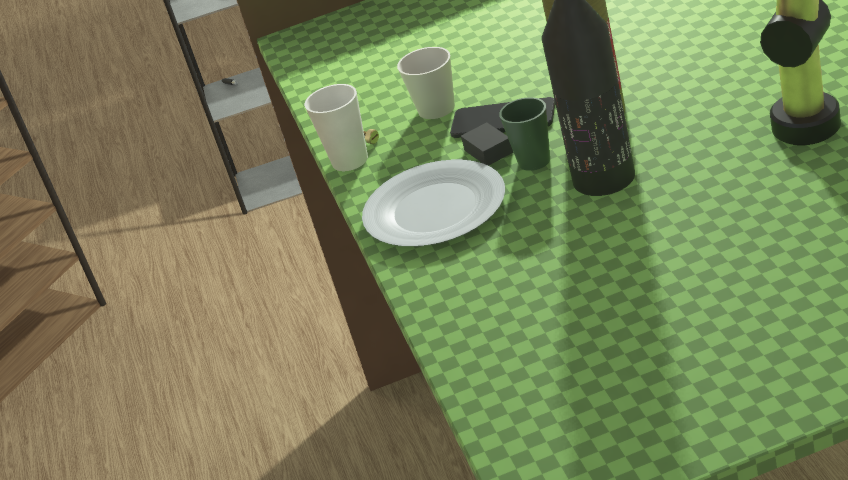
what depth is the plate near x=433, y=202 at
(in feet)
7.0

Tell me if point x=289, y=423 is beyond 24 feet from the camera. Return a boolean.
False

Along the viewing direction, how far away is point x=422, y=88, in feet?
7.6

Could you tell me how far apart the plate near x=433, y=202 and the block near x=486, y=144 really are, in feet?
0.4

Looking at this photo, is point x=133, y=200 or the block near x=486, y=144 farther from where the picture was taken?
point x=133, y=200

